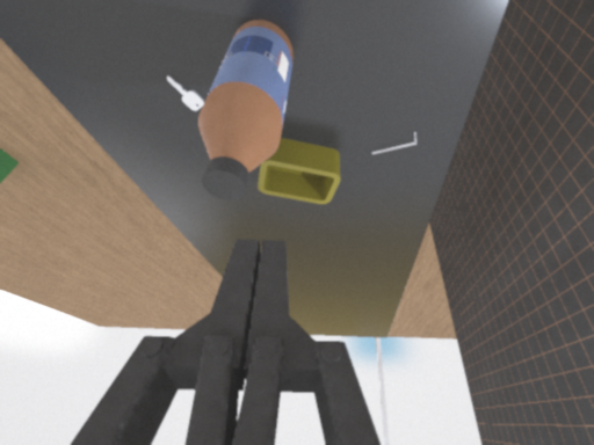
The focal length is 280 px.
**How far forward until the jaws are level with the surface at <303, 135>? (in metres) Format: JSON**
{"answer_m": 0.294}

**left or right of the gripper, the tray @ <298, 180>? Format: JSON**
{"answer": "right"}

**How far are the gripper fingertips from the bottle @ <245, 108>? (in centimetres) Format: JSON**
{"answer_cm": 13.5}

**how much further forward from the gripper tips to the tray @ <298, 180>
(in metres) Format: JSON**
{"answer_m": 0.298}

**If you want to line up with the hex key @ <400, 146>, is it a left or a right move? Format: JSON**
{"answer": "right"}

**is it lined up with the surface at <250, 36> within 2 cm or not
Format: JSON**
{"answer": false}

